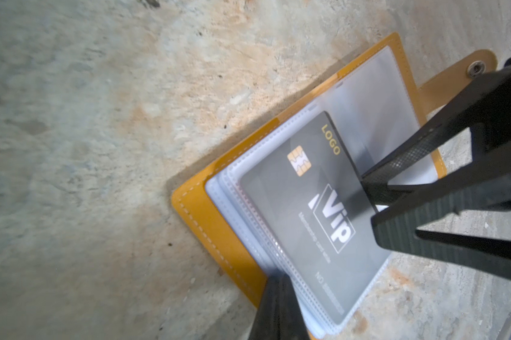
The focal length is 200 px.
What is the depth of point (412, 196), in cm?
8.1
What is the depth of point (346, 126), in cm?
11.1
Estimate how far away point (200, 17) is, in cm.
8.9
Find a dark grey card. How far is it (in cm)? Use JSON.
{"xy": [302, 188], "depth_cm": 9.3}
